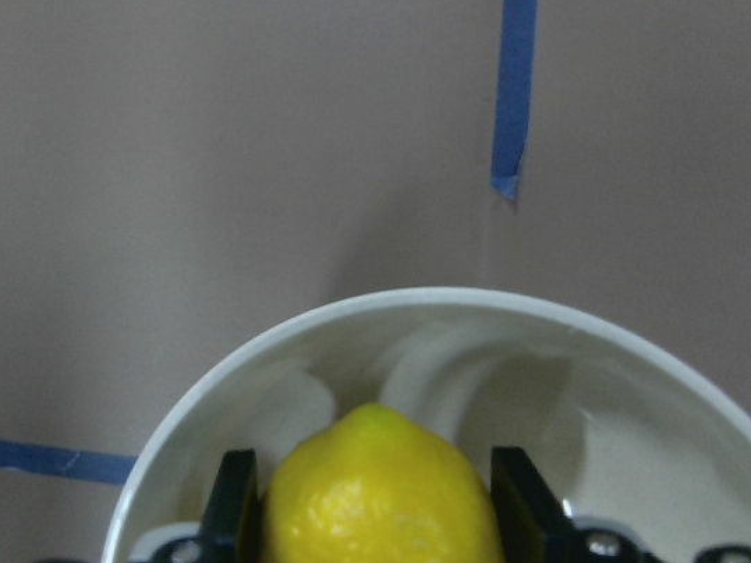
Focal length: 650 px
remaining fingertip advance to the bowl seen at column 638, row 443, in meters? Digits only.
0.025
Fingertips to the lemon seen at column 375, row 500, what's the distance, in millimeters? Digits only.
30
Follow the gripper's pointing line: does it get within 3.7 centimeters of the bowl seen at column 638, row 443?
no
